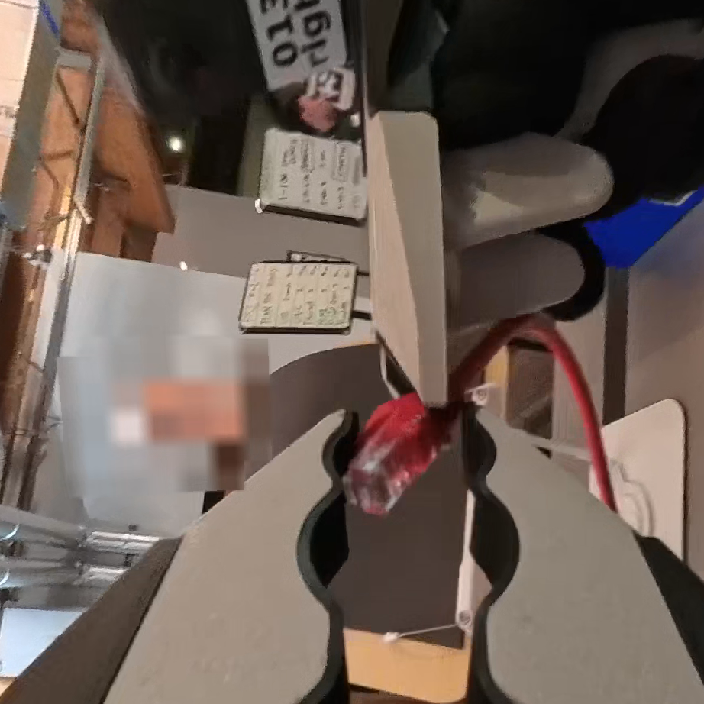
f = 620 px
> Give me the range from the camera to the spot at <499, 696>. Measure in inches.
2.4 inches
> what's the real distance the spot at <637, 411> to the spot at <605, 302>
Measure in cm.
16.8 centimeters
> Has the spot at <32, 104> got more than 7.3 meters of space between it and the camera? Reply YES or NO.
NO
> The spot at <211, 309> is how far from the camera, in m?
5.177 meters
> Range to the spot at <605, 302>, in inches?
27.7 inches
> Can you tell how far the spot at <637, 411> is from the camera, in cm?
57.7 centimeters
